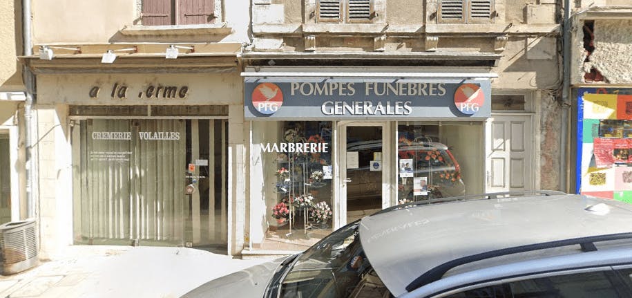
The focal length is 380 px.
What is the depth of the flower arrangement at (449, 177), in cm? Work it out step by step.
Edge pixels: (439, 176), (460, 176)
Actual size ≈ 38.7 cm
Size in pixels = 460 - 439 = 21 px
Distance = focal length · actual size / size in pixels = 380 · 38.7 / 21 = 700.3 cm
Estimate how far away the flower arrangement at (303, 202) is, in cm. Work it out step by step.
Edge pixels: (292, 202), (313, 199)
Actual size ≈ 38.3 cm
Size in pixels = √((313 - 292)² + (202 - 199)²) = 21 px
Distance = focal length · actual size / size in pixels = 380 · 38.3 / 21 = 693.0 cm
